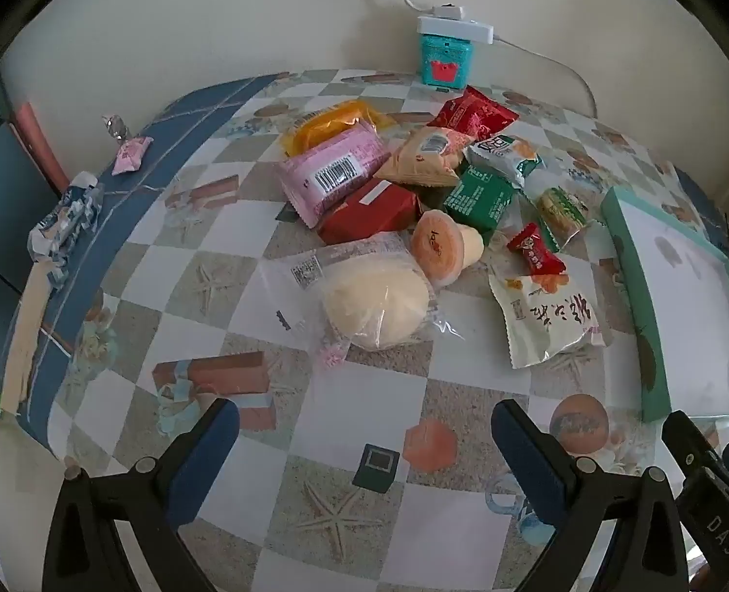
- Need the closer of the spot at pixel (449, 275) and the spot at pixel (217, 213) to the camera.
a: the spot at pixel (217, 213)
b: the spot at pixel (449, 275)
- b: the spot at pixel (449, 275)
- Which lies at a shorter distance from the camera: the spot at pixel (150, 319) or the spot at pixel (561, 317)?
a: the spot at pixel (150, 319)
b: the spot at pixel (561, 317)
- b: the spot at pixel (561, 317)
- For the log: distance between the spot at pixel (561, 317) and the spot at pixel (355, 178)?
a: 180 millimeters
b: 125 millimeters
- a: 180 millimeters
